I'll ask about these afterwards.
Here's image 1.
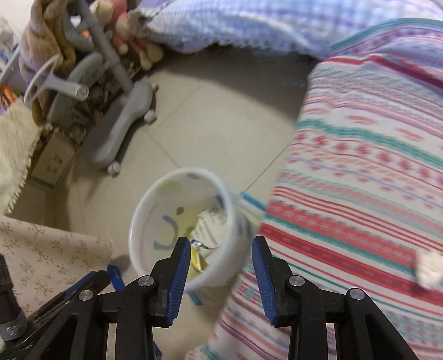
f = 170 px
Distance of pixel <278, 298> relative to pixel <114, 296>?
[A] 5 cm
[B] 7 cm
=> B
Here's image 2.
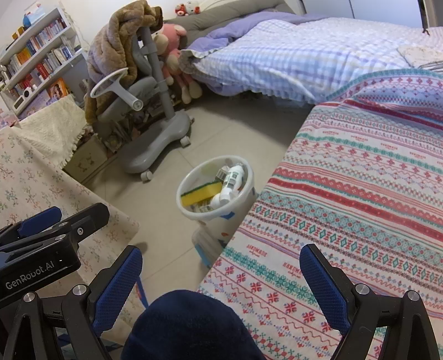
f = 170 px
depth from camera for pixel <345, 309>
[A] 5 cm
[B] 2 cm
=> A
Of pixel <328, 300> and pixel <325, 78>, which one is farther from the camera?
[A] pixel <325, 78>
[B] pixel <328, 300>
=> A
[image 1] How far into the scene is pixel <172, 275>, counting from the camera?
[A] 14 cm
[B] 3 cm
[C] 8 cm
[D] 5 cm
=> C
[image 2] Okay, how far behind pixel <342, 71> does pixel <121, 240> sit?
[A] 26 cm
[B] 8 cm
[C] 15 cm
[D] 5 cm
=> A
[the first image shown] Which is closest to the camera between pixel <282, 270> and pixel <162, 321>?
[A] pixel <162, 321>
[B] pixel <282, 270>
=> A
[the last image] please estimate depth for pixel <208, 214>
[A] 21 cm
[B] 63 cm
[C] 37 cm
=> C
